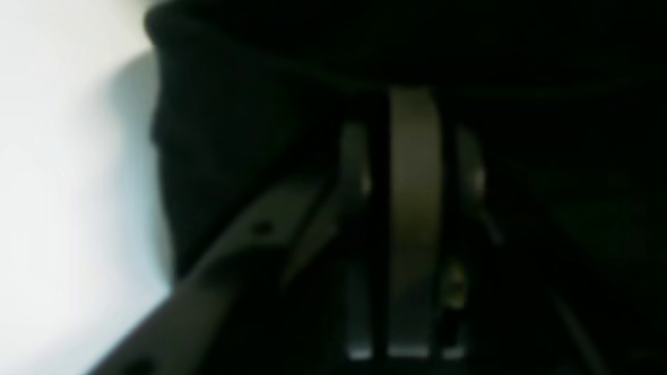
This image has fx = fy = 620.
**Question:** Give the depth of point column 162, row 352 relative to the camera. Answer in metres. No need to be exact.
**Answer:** 0.07 m or so.

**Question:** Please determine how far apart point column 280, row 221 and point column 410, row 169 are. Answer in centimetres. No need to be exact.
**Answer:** Around 2 cm, point to point.

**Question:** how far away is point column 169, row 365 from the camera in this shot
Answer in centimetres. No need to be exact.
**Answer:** It's 6 cm away.

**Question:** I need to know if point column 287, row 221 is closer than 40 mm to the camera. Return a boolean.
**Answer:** False

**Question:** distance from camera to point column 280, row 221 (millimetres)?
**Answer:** Maybe 86 mm.

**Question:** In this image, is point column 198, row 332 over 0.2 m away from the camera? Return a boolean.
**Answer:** False

